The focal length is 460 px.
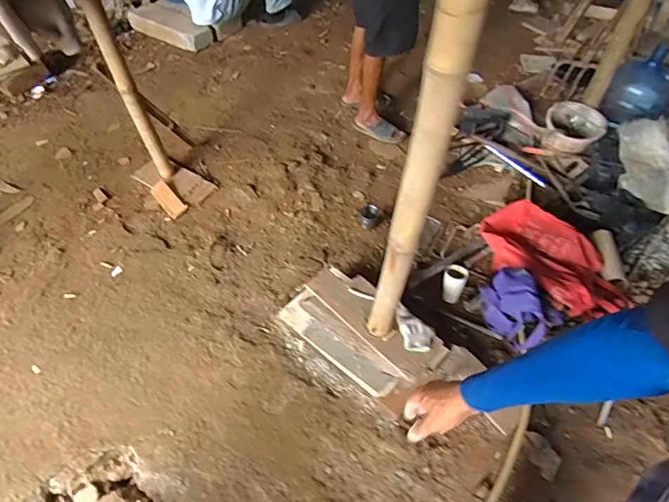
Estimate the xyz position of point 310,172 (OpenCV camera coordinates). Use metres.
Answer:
(-0.110, -0.355, 2.104)

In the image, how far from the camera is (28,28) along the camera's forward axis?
1188 millimetres

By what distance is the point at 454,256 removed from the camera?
185.7cm

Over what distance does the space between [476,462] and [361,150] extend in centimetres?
147.8

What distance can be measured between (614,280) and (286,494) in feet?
4.726

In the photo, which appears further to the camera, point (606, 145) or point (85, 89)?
point (85, 89)

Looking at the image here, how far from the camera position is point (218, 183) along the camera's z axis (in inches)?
79.05

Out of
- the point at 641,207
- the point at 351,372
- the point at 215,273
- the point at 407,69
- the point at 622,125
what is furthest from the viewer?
the point at 407,69

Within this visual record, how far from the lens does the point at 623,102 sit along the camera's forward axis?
228.7 centimetres

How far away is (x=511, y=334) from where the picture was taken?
1.582 meters

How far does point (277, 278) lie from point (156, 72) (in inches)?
64.27

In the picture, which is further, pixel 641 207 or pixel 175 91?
pixel 175 91

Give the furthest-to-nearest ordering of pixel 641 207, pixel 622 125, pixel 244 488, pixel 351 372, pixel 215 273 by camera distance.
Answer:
pixel 622 125, pixel 641 207, pixel 215 273, pixel 351 372, pixel 244 488

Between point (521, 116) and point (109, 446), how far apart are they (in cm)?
247.9

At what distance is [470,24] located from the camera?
625 mm

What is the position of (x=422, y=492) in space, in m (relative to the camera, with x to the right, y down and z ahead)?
(0.236, 0.653, 1.263)

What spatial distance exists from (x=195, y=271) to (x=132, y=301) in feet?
0.771

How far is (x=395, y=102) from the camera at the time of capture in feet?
8.397

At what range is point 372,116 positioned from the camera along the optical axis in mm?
2319

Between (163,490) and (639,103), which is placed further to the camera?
(639,103)

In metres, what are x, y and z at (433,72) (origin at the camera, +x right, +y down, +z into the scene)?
(0.150, -0.269, 0.706)

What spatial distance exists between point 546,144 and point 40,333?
2.302 metres

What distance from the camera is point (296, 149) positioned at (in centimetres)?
218.5
